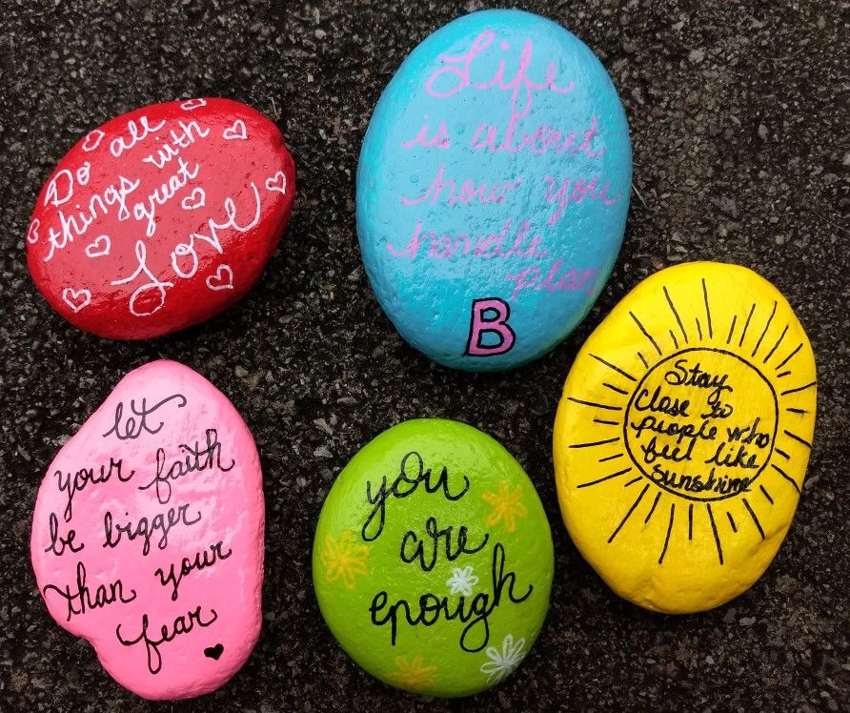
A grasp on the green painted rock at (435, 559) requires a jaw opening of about 6.3 cm.
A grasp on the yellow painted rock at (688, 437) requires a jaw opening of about 6.7 cm.
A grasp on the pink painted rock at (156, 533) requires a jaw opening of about 6.1 cm.
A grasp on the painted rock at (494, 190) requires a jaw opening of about 7.0 cm.
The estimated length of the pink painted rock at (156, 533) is 8.8 cm.
